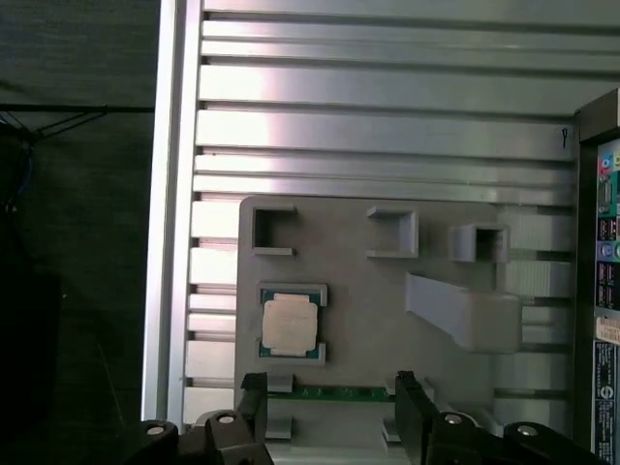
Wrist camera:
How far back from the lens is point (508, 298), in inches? approximately 7.3 in
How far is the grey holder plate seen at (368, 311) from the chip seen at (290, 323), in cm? approximately 6.7 cm
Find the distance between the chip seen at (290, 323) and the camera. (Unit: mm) approximately 307 mm
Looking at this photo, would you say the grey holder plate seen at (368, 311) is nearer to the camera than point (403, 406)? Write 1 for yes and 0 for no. 0
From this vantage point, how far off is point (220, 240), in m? approximately 0.335 m
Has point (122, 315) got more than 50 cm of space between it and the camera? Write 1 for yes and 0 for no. 1
